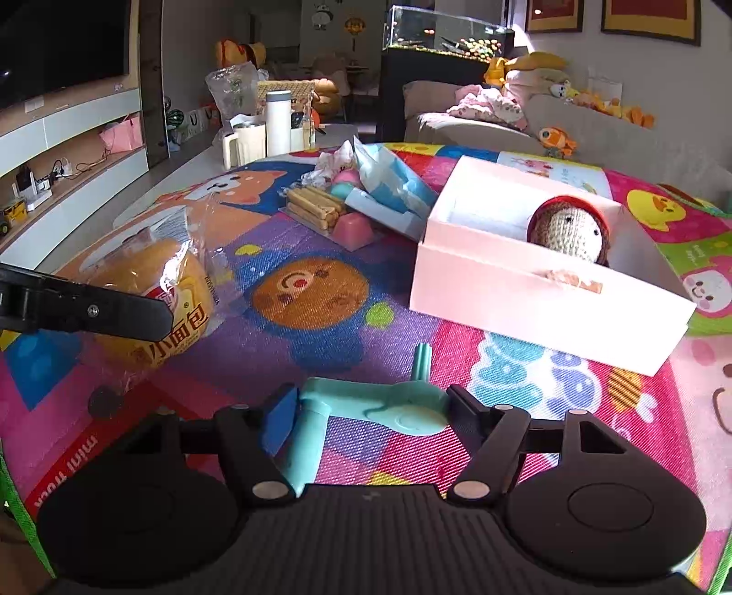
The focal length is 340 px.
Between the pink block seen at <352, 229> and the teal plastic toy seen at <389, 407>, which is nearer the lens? the teal plastic toy
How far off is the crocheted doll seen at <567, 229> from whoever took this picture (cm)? 22.9 cm
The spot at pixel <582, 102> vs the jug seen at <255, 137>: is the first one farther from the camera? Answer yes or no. yes
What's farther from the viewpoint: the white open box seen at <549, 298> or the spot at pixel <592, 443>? the white open box seen at <549, 298>
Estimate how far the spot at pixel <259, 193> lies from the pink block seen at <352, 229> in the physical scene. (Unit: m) 0.169 m
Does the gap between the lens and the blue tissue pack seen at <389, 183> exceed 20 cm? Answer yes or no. yes
